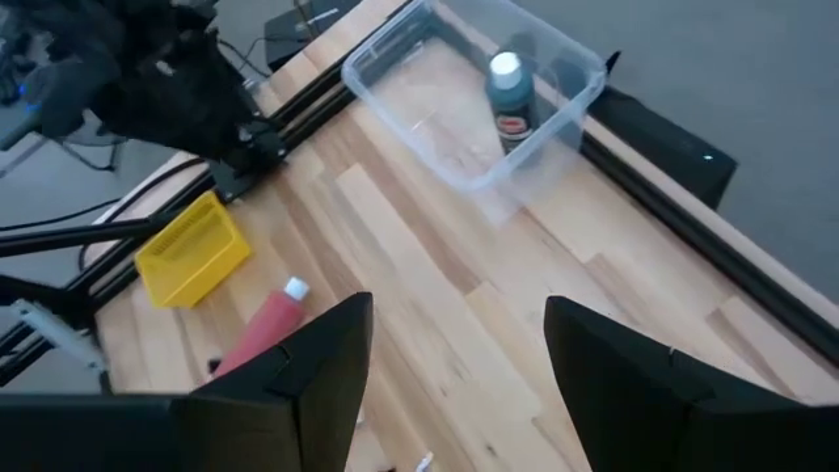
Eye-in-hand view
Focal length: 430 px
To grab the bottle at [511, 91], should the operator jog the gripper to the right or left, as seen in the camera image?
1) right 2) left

1

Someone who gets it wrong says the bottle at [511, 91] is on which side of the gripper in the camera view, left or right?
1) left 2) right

1

